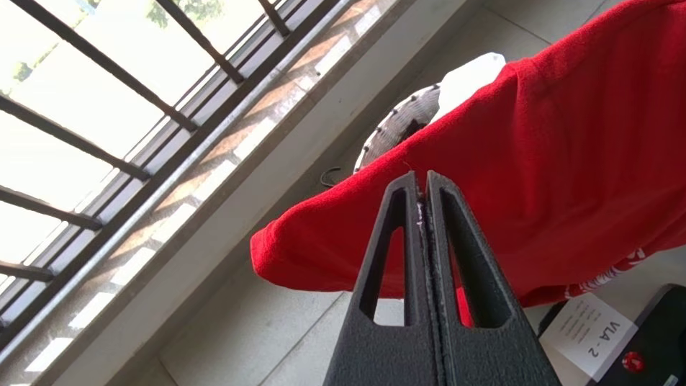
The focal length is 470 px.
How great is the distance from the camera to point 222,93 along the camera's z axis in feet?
3.086

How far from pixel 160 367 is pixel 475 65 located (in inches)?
40.05

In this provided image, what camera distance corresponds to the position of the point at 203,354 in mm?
1152

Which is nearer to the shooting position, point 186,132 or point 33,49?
point 33,49

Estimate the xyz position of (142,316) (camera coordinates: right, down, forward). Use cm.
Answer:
(-43.7, 27.2, 105.0)

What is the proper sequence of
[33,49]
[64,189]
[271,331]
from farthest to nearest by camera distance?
1. [271,331]
2. [64,189]
3. [33,49]

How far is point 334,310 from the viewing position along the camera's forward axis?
1.083 metres

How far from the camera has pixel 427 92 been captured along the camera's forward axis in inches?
30.86

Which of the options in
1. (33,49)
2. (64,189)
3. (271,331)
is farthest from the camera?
(271,331)

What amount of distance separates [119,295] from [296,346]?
39.0 centimetres

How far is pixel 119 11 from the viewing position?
0.759m

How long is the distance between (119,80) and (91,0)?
11.7cm

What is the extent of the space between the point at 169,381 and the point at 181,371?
0.039 metres

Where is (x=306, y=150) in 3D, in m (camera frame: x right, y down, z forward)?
(-0.082, -0.097, 1.086)

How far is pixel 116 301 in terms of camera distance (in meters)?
0.942

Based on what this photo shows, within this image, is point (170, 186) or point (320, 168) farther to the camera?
point (320, 168)

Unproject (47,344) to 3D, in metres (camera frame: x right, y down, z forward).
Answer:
(-0.579, 0.298, 0.948)

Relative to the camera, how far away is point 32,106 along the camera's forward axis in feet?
2.458

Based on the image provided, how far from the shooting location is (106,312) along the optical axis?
94.3cm

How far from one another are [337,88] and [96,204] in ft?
1.767

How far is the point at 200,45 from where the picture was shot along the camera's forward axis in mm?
825

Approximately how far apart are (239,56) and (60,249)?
51.1cm

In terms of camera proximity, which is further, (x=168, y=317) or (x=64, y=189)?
(x=168, y=317)
